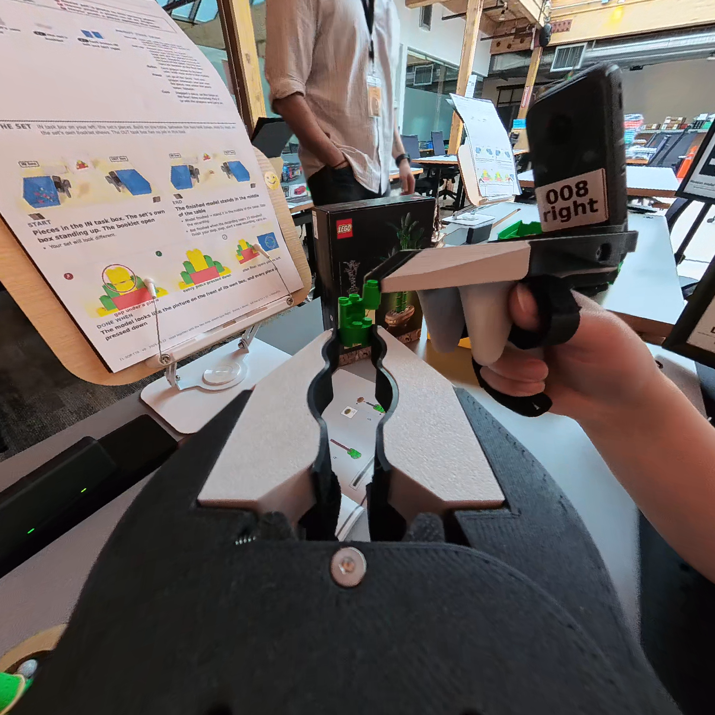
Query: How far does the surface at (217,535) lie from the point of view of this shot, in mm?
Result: 58
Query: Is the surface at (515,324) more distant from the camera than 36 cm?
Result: nope
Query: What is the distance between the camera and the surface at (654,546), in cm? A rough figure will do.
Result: 29
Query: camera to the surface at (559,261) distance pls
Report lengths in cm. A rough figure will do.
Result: 13
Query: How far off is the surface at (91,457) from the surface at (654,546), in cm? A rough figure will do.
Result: 61
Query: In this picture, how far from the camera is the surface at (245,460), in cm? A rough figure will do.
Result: 7
